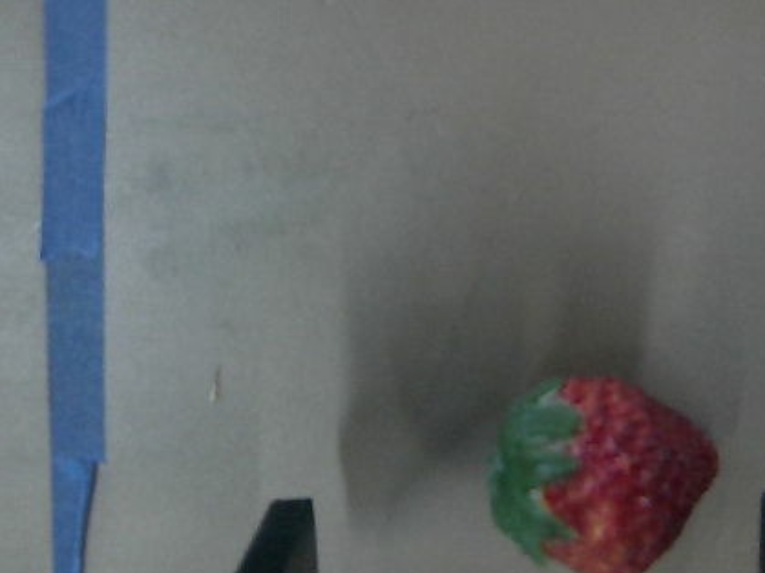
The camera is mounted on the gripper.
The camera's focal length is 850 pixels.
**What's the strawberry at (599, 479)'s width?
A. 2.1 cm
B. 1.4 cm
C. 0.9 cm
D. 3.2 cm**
D

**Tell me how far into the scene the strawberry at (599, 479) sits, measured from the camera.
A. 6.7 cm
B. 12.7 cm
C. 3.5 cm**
B

